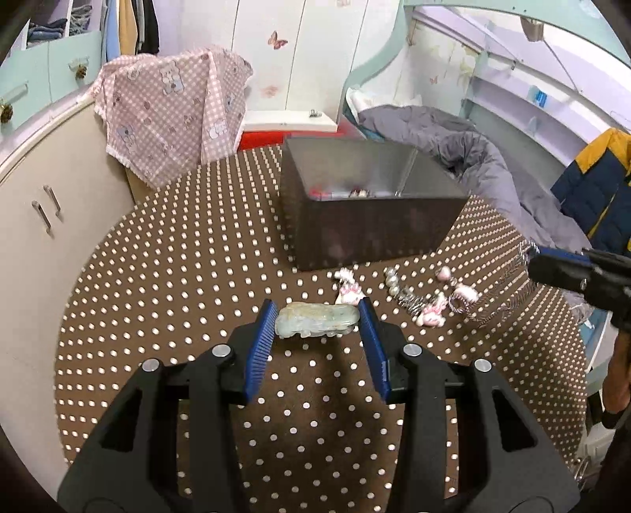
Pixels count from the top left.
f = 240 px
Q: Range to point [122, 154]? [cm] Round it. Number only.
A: 69
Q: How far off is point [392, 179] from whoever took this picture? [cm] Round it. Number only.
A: 26
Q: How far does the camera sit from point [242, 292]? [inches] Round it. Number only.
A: 6
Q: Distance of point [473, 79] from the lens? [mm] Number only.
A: 1419
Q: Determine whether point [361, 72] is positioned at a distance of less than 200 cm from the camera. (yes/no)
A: Yes.
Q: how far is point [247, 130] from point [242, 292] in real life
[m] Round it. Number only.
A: 1.30
